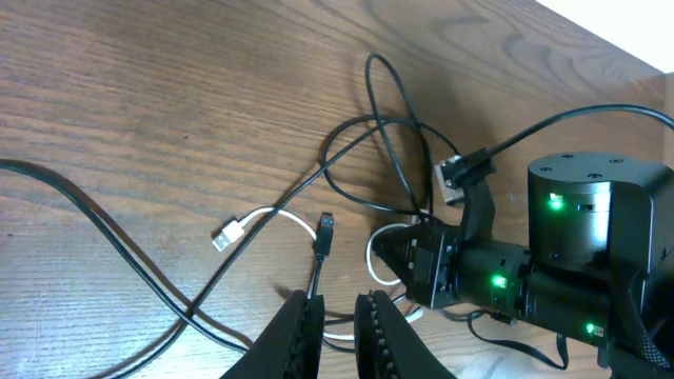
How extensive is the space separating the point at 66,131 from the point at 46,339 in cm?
14.8

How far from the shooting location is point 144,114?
0.880 ft

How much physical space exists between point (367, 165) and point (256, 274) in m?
0.158

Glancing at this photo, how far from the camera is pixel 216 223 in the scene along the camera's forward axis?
0.294 meters

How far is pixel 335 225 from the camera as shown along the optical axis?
351mm

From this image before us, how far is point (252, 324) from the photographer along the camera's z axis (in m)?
0.309

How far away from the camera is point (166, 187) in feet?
0.904

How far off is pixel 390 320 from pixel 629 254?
18.4 centimetres

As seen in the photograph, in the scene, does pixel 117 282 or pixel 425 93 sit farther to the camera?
pixel 425 93

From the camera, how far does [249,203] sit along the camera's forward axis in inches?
12.12

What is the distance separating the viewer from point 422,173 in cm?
40.8

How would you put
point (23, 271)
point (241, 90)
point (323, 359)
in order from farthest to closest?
point (323, 359) > point (241, 90) > point (23, 271)

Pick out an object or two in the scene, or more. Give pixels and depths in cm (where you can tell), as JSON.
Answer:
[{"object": "white cable", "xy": [230, 234]}, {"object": "black plug", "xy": [324, 224], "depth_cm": 34.0}]

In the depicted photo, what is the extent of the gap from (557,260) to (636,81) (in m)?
0.717

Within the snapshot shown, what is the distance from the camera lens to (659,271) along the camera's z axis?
18.9 centimetres

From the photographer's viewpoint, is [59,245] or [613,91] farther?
[613,91]

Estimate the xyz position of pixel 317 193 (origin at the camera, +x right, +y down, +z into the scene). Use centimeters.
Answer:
(-2.2, 0.3, 34.1)

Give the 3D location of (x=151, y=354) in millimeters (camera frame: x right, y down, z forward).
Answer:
(-150, 131, 269)
